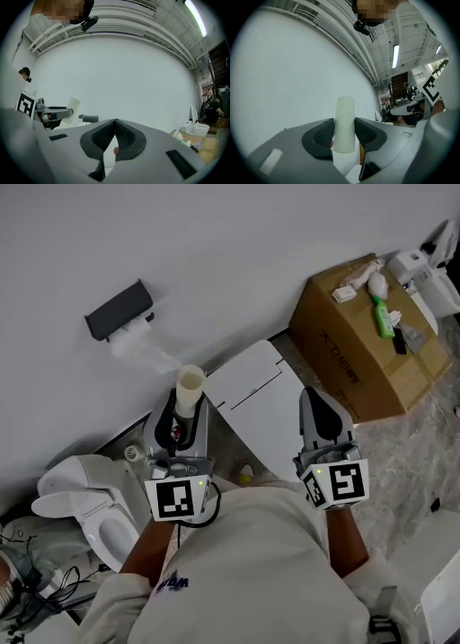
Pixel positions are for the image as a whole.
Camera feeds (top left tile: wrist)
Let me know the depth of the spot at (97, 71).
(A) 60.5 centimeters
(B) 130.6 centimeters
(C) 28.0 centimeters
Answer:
A
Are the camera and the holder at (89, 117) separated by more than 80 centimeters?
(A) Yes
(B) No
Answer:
B
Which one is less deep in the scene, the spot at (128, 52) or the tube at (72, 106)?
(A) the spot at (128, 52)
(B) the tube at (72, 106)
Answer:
B
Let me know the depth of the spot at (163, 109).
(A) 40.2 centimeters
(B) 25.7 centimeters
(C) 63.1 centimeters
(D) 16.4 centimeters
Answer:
C
